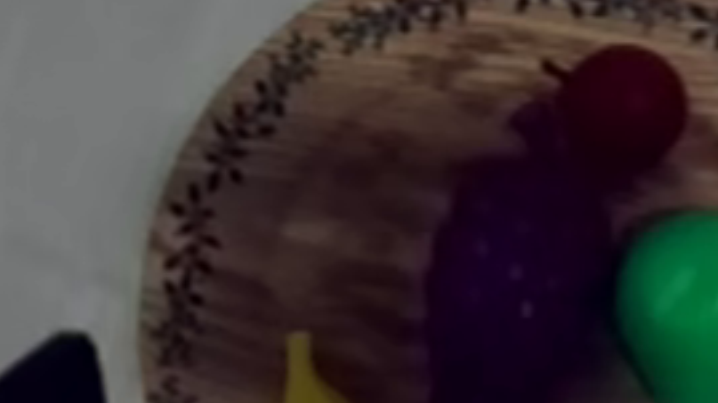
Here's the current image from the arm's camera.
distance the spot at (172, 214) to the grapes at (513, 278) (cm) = 15.4
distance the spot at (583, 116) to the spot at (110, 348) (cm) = 21.9
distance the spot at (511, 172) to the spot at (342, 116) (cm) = 8.7
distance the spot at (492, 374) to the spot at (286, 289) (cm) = 9.9
